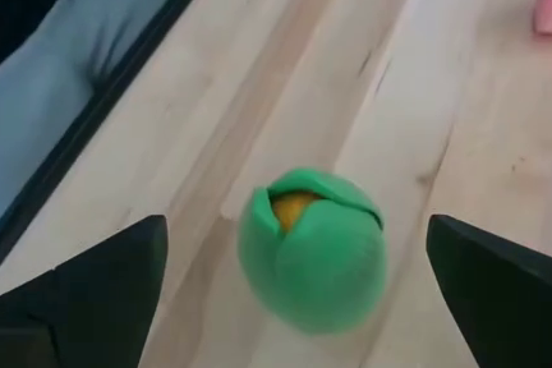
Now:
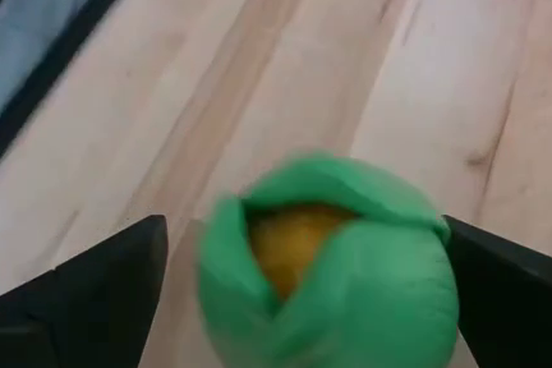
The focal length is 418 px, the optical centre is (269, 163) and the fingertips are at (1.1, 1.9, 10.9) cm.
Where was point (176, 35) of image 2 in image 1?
[205, 77]
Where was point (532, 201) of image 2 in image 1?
[459, 209]
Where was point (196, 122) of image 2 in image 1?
[220, 145]
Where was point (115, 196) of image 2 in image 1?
[157, 202]
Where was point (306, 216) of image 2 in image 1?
[296, 197]
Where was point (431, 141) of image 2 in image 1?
[392, 164]
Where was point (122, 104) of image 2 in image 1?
[161, 131]
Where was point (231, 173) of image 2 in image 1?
[248, 184]
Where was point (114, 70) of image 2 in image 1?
[155, 105]
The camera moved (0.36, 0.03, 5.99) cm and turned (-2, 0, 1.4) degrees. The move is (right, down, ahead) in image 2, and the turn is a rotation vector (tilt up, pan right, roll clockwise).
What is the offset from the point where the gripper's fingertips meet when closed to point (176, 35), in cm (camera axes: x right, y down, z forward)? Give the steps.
Same point in image 1: (205, 77)
Lens distortion: small
Corrected for the turn = (205, 77) rotated by (2, 0, -1.4) degrees = (202, 63)
Disparity in y = 63 - 35 = 28 px
Pixels from centre = 63 - 163 = -100 px
Depth = (focal length * move down - pixels from centre * move ahead) / disparity = (418 * 0.03 - (-100) * 5.99) / 28 = (12.54 - (-599)) / 28 = 611.54 / 28 = 21.8 cm
Right of the camera = (x - centre x) * depth / focal length = (176 - 269) * 21.8 / 418 = -4.9 cm
Down from the camera = (y - centre y) * depth / focal length = (35 - 163) * 21.8 / 418 = -6.7 cm
From the fingertips = (right, down, depth) - fingertips = (-4.9, -6.7, 21.8) - (1.1, 1.9, 10.9) = (-6.0, -8.6, 10.9) cm
Is that point where the fingertips would close? no
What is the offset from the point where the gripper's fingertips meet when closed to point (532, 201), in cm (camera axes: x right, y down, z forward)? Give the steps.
Same point in image 1: (459, 209)
Lens distortion: small
Corrected for the turn = (459, 209) rotated by (2, 0, -1.4) degrees = (459, 190)
Disparity in x = 459 - 532 = -73 px
Pixels from centre = 459 - 269 = 190 px
Depth = (focal length * move right - pixels from centre * move ahead) / disparity = (418 * 0.36 - 190 * 5.99) / (-73) = (150.48 - 1138.1) / (-73) = -987.62 / (-73) = 13.5 cm
Right of the camera = (x - centre x) * depth / focal length = (532 - 269) * 13.5 / 418 = 8.5 cm
Down from the camera = (y - centre y) * depth / focal length = (201 - 163) * 13.5 / 418 = 1.2 cm
From the fingertips = (right, down, depth) - fingertips = (8.5, 1.2, 13.5) - (1.1, 1.9, 10.9) = (7.4, -0.7, 2.6) cm
Is that point where the fingertips would close? no
